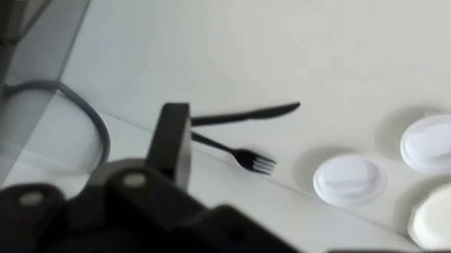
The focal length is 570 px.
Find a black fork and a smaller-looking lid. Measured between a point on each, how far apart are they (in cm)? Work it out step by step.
Black fork: pixel (253, 162), depth: about 71.8 cm
Smaller-looking lid: pixel (351, 179), depth: about 72.6 cm
Gap in the image plane: about 12.6 cm
Depth gap = 72.6 - 71.8 = 0.8 cm
Total distance = sqrt(gap in the image plane^2 + depth gap^2) = sqrt(12.6^2 + 0.8^2) = 12.6 cm
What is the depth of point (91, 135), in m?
0.710
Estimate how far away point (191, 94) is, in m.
0.679
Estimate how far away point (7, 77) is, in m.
0.323
